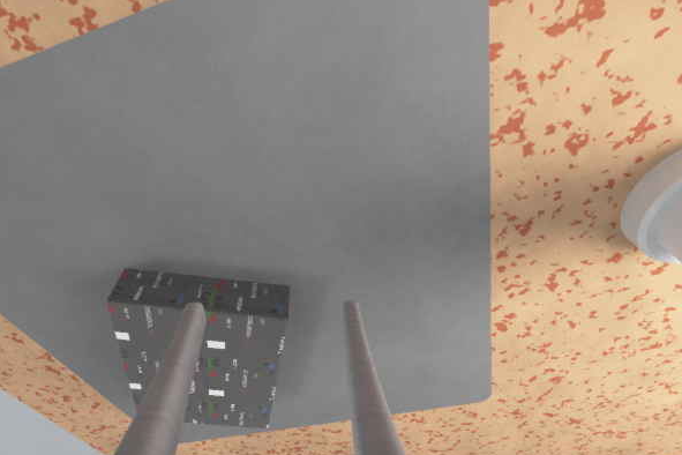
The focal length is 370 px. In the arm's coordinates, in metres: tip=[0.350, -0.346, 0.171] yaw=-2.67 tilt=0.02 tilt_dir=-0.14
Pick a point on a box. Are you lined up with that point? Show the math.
Box: pixel (226, 345)
Where the gripper would land: (289, 139)
Error right in the image ≈ -0.053 m
Error up in the image ≈ -0.156 m
Image right, in the arm's axes = (cos(yaw), sin(yaw)) = (cos(-2.67), sin(-2.67)) = (-0.891, -0.454)
Image up, in the arm's axes = (-sin(yaw), cos(yaw)) = (0.454, -0.891)
Move = error right × image right + error up × image up = -0.053 × (-0.891, -0.454) + (-0.156) × (0.454, -0.891) = (-0.024, 0.163) m
Goal = tip + move = (0.350, -0.346) + (-0.024, 0.163) = (0.326, -0.183) m
Length of the move = √((-0.024)² + 0.163²) = 0.165 m
Lined up (within 0.02 m)? 0.165 ≥ 0.02, so no
